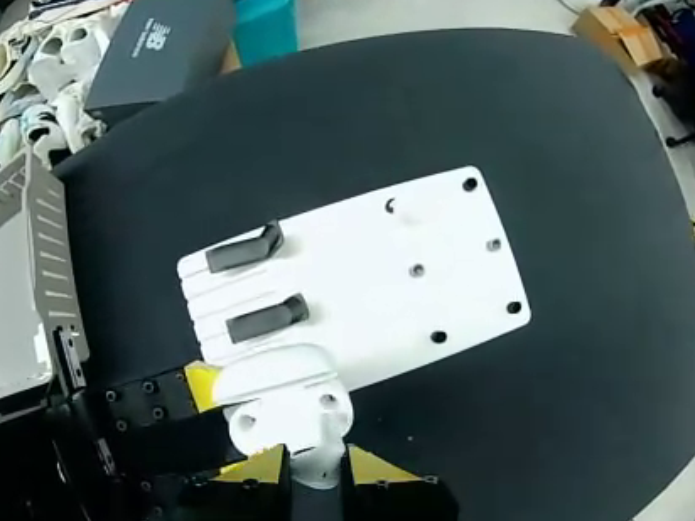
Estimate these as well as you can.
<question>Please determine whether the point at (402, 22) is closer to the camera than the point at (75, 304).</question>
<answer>no</answer>
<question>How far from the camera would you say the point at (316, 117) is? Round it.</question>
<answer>approximately 34 centimeters</answer>
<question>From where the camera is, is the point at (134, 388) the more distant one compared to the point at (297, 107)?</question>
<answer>no</answer>
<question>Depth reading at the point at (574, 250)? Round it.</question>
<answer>approximately 33 centimeters</answer>
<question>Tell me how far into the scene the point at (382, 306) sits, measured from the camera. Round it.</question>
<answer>approximately 30 centimeters</answer>
